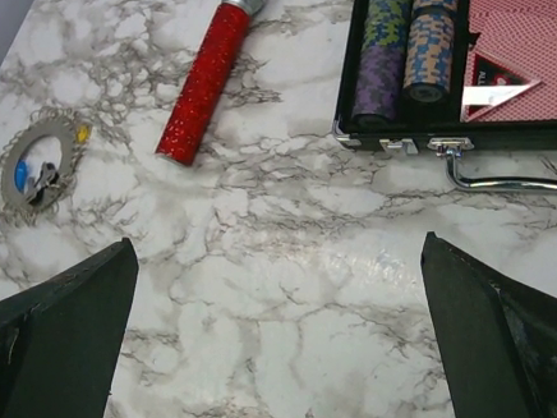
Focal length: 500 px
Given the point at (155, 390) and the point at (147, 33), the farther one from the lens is the point at (147, 33).
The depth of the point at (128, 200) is 584 millimeters.
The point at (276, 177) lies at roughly 497 millimeters from the camera.
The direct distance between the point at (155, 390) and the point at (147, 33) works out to 442 millimeters.
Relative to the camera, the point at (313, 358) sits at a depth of 427 millimeters.
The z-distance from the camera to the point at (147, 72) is 636 millimeters.
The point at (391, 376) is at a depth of 394 millimeters.
